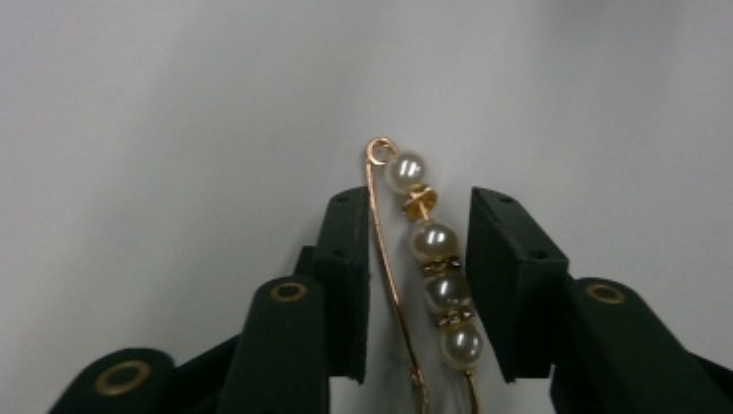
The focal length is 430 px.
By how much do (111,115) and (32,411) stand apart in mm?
77

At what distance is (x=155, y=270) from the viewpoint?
0.368 ft

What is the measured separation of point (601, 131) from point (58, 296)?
5.99 inches

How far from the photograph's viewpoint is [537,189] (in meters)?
0.115

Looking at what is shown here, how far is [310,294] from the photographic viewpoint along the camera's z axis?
6.7 centimetres

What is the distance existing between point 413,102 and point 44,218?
106 millimetres

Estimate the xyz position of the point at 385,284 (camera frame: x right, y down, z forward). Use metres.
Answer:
(0.005, 0.019, 0.109)

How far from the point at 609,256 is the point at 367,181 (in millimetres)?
67

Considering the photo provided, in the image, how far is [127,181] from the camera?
0.392 ft

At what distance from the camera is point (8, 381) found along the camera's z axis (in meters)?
0.106

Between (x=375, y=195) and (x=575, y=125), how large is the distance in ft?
0.201

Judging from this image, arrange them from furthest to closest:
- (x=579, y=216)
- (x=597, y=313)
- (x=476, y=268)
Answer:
(x=579, y=216)
(x=476, y=268)
(x=597, y=313)

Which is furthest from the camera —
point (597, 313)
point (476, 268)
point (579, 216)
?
point (579, 216)

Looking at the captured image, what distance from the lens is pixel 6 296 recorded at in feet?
0.366

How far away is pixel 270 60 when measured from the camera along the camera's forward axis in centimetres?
12.9

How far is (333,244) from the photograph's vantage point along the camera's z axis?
2.96 inches

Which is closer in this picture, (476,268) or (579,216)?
(476,268)

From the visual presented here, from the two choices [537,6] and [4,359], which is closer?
[4,359]

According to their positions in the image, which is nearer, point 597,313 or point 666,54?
point 597,313

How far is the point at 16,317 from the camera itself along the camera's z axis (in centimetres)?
11.0

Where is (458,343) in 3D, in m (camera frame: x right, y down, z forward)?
(0.021, 0.031, 0.098)

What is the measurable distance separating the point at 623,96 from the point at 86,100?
0.519ft

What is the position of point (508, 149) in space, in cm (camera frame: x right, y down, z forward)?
(4.0, -1.6, 11.9)
